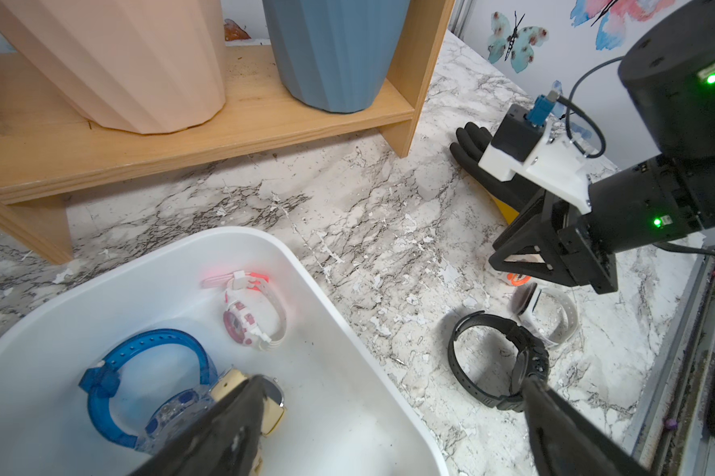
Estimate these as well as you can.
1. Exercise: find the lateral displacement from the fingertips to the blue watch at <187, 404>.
My estimate is 0.125m to the left.
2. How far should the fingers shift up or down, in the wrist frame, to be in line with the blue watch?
Shift 0.071m down to line up.
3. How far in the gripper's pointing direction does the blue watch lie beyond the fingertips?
Something like 0.043m.
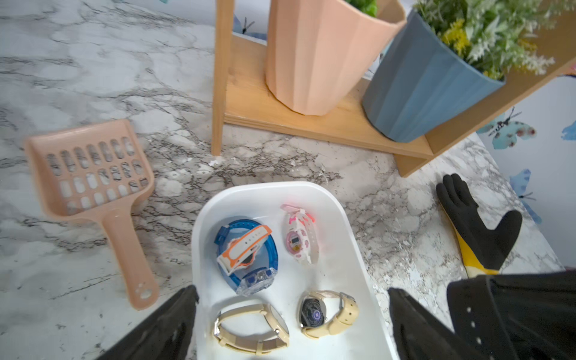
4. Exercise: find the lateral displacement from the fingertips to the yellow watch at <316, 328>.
My estimate is 0.026m to the right.
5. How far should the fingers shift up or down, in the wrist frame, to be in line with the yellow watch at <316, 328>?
Shift 0.122m down to line up.
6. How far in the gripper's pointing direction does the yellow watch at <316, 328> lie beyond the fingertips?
Something like 0.056m.
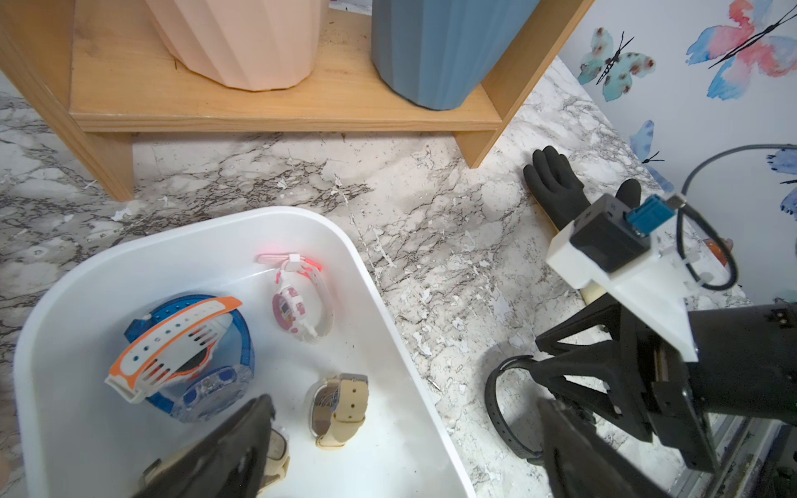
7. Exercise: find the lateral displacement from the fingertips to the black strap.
My estimate is 0.105m to the right.
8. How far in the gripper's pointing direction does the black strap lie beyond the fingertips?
Something like 0.121m.
